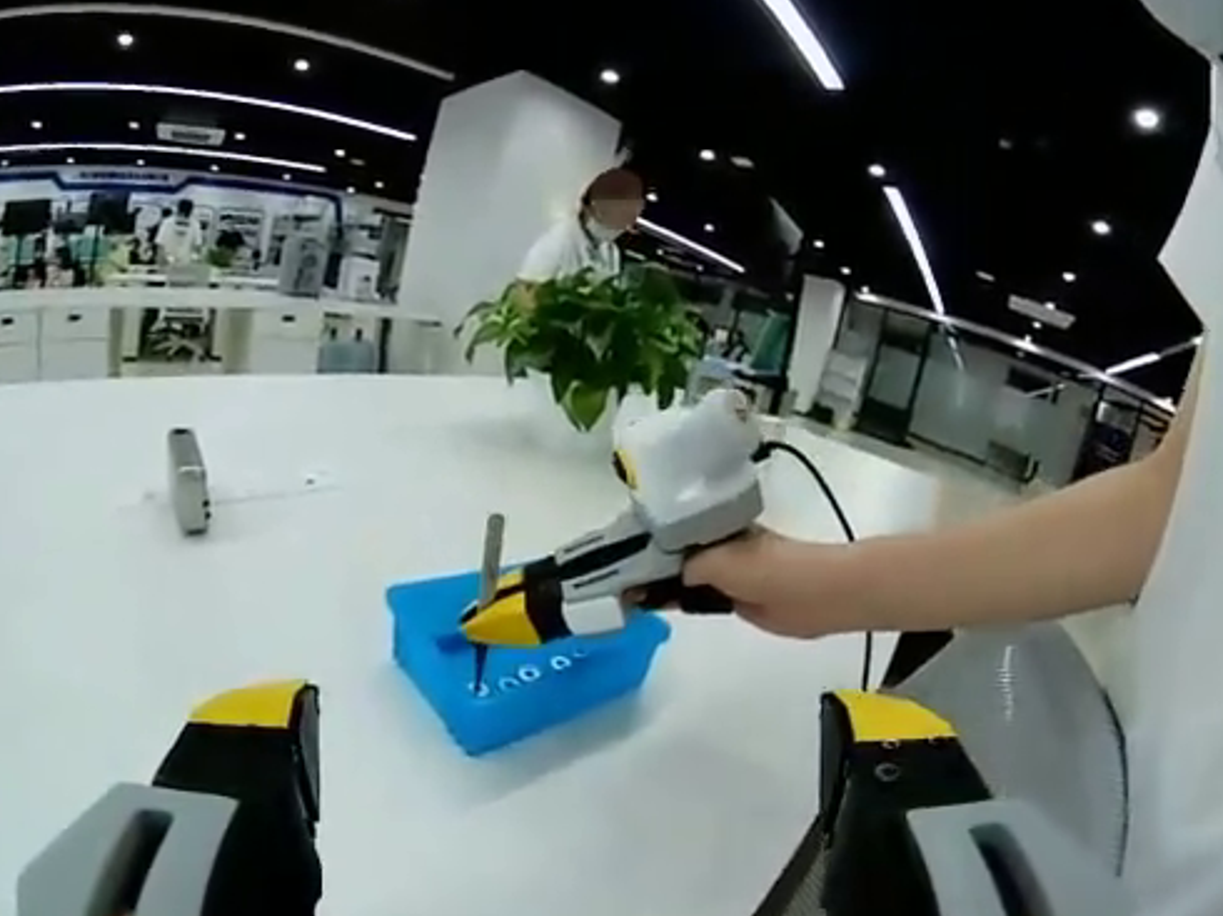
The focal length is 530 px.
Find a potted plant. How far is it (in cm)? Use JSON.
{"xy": [605, 338], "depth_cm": 74.5}
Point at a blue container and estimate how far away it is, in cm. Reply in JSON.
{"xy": [542, 687], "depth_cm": 27.3}
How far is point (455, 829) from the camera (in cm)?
20.9
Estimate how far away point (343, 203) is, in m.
5.219
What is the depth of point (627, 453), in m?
0.277
